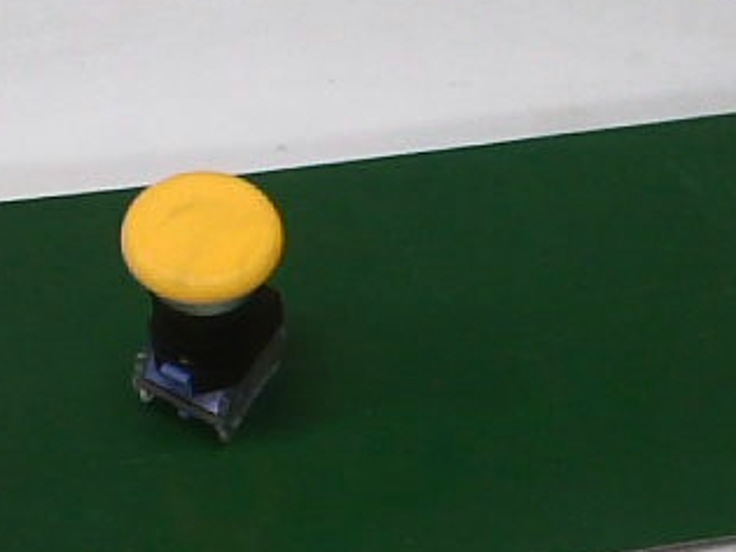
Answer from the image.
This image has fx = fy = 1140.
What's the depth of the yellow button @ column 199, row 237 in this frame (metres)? About 0.264 metres.
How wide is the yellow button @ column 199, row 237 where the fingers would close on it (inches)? About 1.5 inches.
